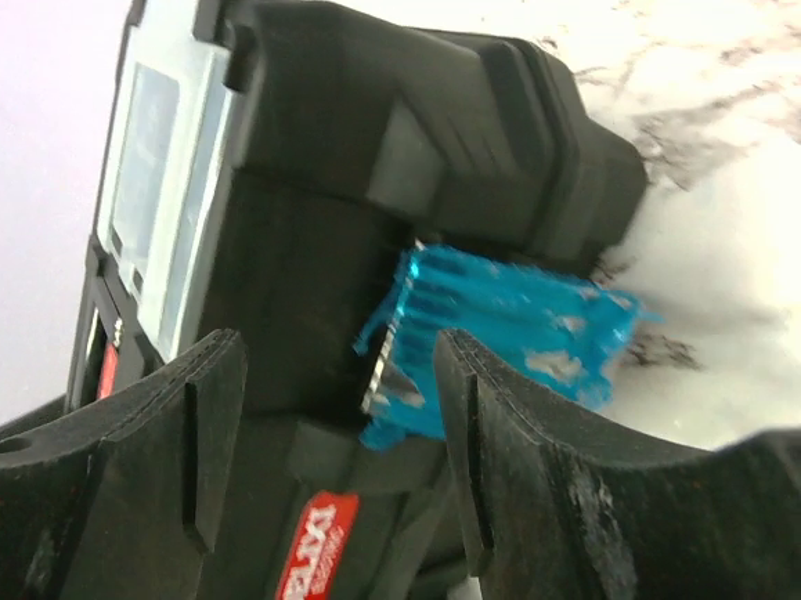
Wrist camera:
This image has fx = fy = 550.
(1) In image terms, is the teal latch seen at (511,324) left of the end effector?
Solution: No.
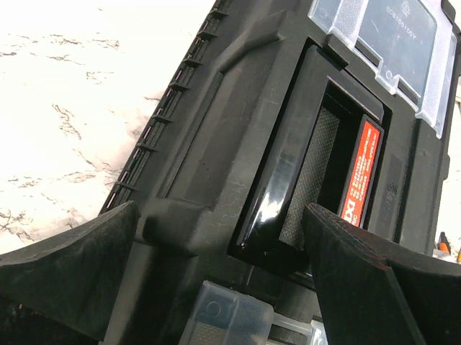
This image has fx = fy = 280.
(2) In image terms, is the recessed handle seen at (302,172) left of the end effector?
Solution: No.
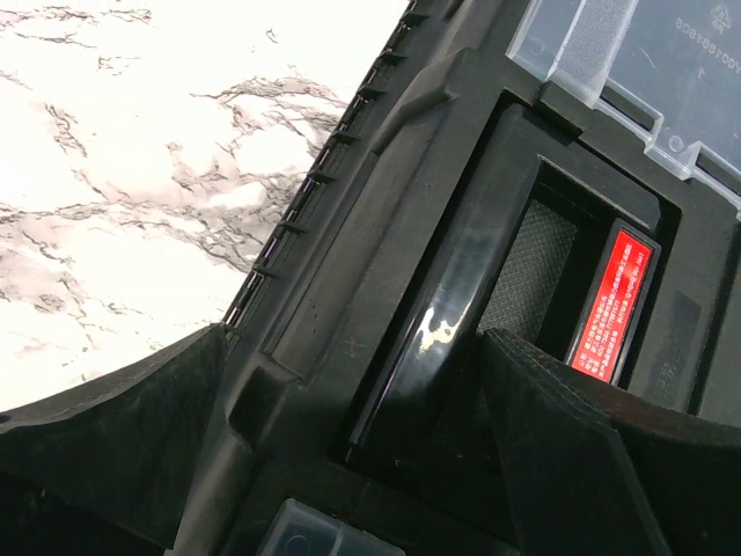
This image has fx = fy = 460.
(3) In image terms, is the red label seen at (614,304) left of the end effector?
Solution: No.
